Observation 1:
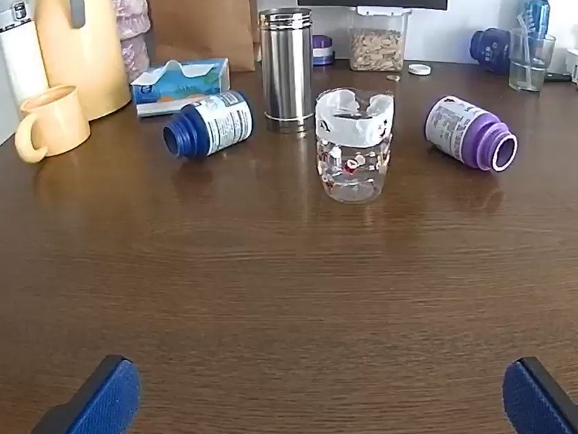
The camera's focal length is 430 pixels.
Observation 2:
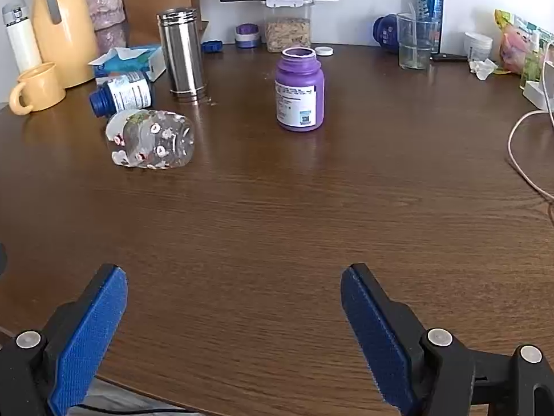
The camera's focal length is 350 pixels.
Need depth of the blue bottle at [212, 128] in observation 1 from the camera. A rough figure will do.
I'd estimate 17 in.

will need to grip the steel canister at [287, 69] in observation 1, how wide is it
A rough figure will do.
Approximately 2 in.

